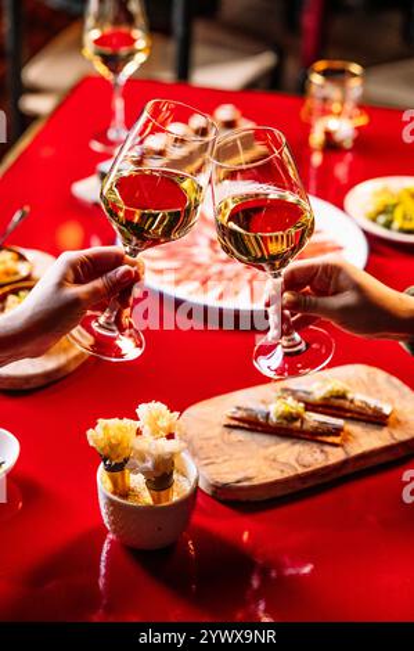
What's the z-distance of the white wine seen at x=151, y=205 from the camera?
1.33 m from the camera.
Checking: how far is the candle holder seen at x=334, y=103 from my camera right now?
Approximately 1.83 m.
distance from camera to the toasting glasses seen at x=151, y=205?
Maybe 1.33 m.
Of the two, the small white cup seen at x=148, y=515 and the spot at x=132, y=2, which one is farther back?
the spot at x=132, y=2
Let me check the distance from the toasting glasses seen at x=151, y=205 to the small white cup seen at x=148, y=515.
About 0.29 m, straight-line.
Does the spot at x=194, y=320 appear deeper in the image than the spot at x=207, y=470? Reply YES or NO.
YES
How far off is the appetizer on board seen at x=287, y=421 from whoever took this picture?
About 1.29 m from the camera.
